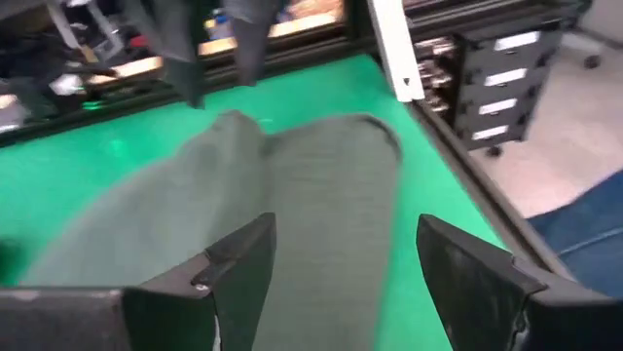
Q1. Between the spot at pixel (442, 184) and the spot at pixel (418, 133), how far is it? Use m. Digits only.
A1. 0.057

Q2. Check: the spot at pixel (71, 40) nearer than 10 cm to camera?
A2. No.

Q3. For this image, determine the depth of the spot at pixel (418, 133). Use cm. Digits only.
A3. 24.6

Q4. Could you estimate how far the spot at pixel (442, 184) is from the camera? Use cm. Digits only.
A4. 20.6

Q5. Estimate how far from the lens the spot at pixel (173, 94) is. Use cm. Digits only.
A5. 34.2

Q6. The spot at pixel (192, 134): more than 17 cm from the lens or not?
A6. Yes.

